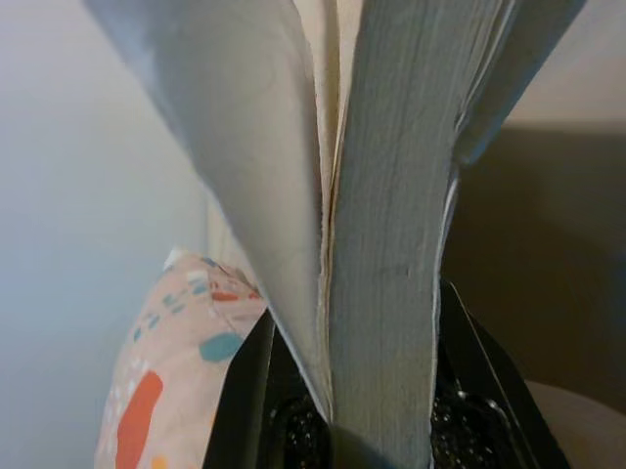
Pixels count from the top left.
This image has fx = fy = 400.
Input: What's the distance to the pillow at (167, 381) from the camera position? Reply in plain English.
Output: Its depth is about 9.3in.
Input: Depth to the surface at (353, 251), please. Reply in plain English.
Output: It's about 2.4in away.
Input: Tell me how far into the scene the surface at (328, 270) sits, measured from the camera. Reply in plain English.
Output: It's 2.5in away.
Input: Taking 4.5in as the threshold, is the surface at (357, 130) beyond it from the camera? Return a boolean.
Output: False
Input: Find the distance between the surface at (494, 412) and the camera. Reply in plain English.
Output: It's about 2.4in away.
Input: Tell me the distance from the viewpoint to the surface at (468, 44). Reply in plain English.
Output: 2.3in from the camera.
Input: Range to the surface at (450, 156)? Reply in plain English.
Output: 2.5in, roughly.
